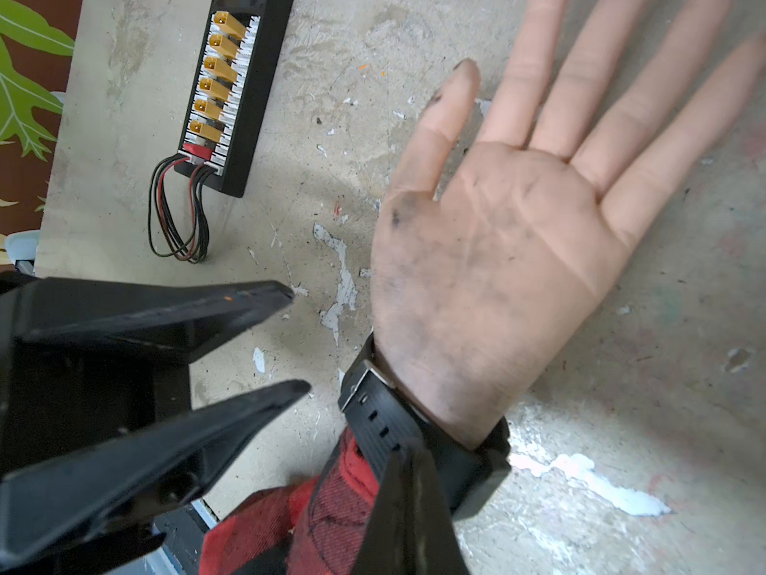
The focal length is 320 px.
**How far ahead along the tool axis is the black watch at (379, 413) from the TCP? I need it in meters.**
Approx. 0.022 m.

